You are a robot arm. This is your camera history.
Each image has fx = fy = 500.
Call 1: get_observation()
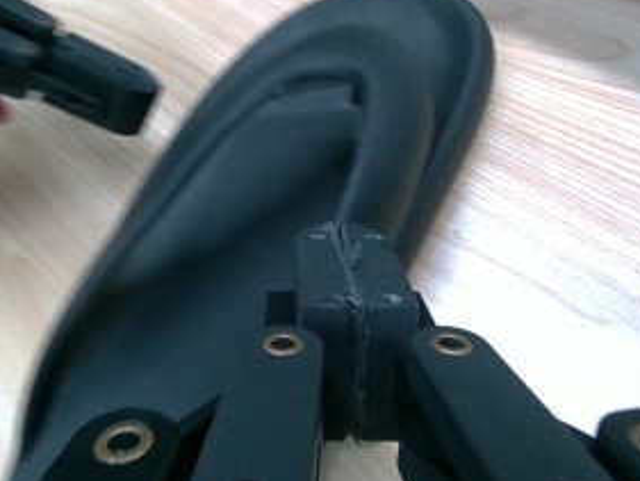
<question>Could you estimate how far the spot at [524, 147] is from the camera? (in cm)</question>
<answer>18.3 centimetres.</answer>
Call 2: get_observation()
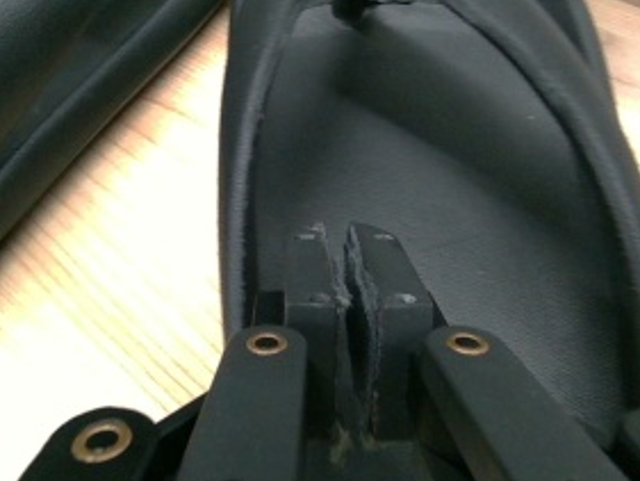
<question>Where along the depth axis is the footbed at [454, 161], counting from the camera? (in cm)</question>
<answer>14.9 centimetres.</answer>
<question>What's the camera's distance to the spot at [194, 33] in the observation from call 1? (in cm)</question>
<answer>26.1 centimetres.</answer>
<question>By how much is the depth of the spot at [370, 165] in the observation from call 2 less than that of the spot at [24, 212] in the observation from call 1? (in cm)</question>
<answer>8.1 centimetres.</answer>
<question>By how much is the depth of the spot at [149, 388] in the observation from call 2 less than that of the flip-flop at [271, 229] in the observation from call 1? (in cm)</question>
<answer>3.1 centimetres.</answer>
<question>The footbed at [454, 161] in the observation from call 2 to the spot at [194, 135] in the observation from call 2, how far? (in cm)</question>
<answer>9.2 centimetres.</answer>
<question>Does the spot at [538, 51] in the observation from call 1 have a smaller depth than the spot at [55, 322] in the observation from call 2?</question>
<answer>Nope.</answer>
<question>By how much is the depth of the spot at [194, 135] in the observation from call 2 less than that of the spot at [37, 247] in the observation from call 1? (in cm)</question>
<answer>5.1 centimetres.</answer>
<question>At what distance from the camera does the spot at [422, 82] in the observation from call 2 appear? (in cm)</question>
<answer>16.2 centimetres.</answer>
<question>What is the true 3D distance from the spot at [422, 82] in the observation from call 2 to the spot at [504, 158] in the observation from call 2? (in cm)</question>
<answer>4.0 centimetres.</answer>
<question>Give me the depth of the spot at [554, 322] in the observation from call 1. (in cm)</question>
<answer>15.6 centimetres.</answer>
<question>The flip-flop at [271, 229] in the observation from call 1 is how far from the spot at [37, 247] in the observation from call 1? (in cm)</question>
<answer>12.6 centimetres.</answer>
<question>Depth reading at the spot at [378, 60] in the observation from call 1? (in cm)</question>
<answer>18.0 centimetres.</answer>
